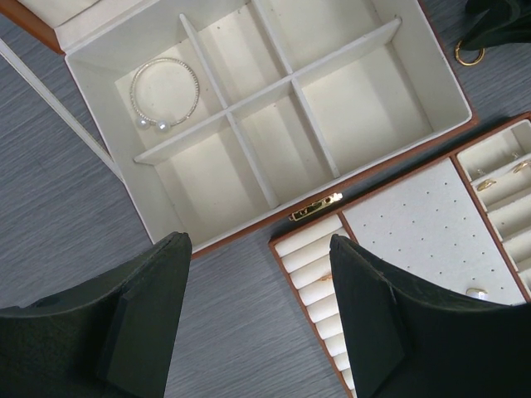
Query: Give the lateral move that would center the gripper on the wooden jewelry box at pixel (450, 223).
Result: 140mm right, roughly.
Query: What's the approach distance from the fingertips to the wooden jewelry box at pixel (450, 223)?
Result: 57mm.
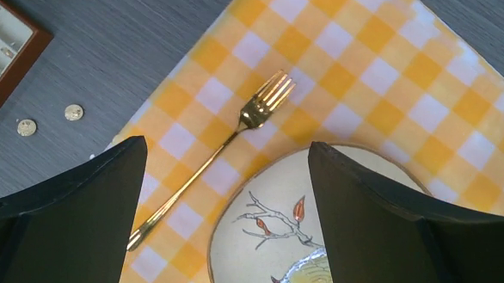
Query: Give the lateral move that would center the gripper on the wooden jewelry box at pixel (0, 43).
Result: 208mm left, roughly.
Query: What's the approach distance from the fingertips to the orange check cloth at pixel (390, 83)?
Result: 120mm.
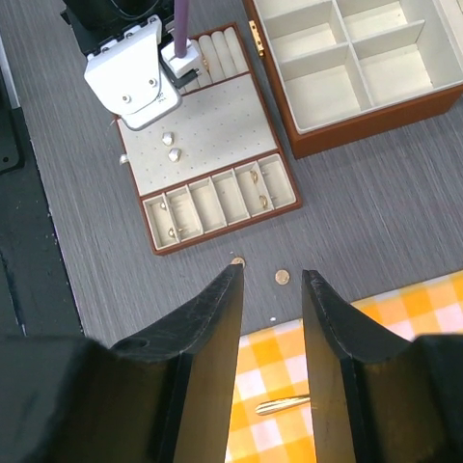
Query: Give the lateral move that would center the gripper on the brown wooden compartment box at pixel (230, 182).
Result: 47mm left, roughly.
Query: What's the approach distance from the fingertips to the brown wooden compartment box at pixel (230, 182)?
Result: 207mm.
